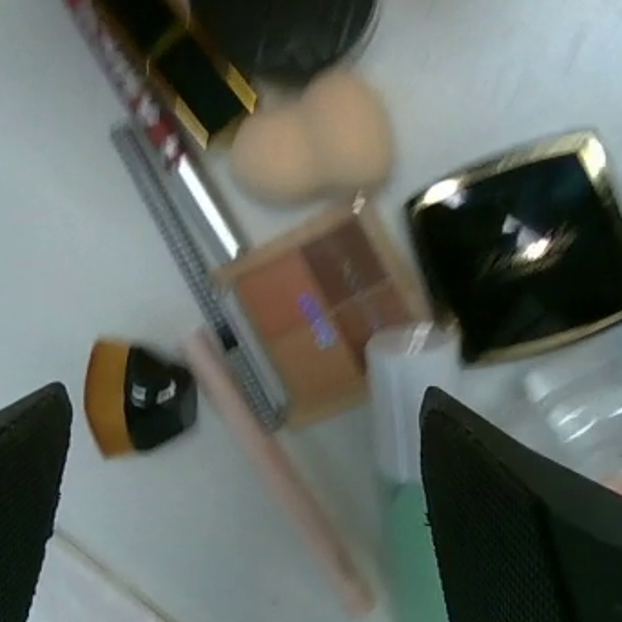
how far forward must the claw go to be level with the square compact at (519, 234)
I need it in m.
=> 0.087 meters.
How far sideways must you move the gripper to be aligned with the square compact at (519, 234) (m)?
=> 0.086 meters to the right.
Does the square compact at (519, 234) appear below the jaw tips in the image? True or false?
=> False.
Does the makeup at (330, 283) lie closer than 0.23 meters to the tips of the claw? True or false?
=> True.
